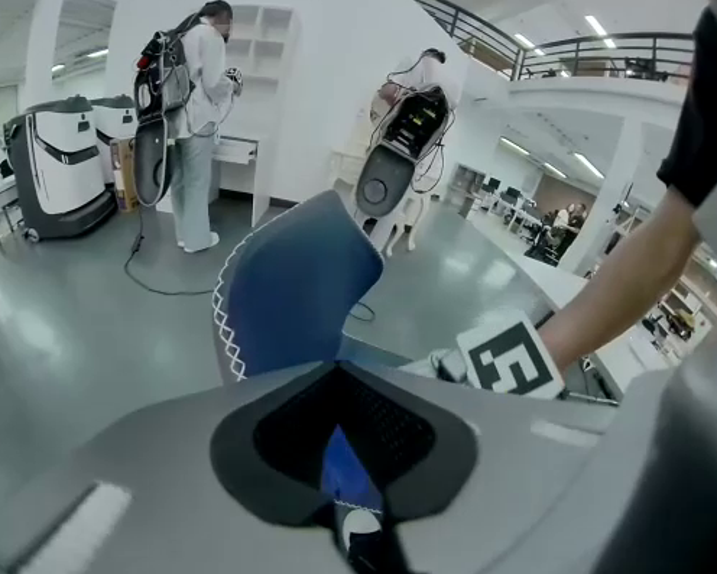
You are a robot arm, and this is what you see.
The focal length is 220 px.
Operator: what depth is pixel (448,369) at
[meters] Digits only.
Robot: 0.19
Operator: what depth is pixel (250,132) at
[meters] Digits only.
Robot: 1.56
Operator: what depth is pixel (409,240) at
[meters] Digits only.
Robot: 2.17
Operator: what depth is pixel (140,256) at
[meters] Digits only.
Robot: 1.04
Operator: what depth is pixel (441,343) at
[meters] Digits only.
Robot: 1.38
